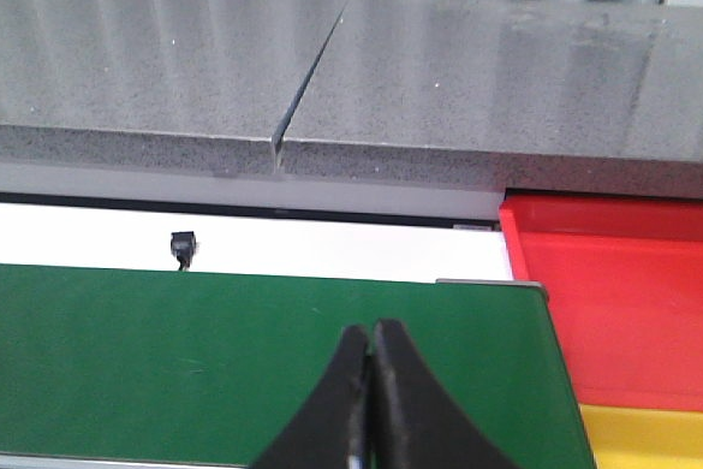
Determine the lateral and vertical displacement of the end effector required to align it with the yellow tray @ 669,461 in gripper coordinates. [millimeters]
Move the gripper 187 millimeters right and 214 millimeters down.

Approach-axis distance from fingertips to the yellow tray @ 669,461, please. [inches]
The yellow tray @ 669,461: 8.0 inches.

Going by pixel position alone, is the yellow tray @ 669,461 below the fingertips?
Yes.

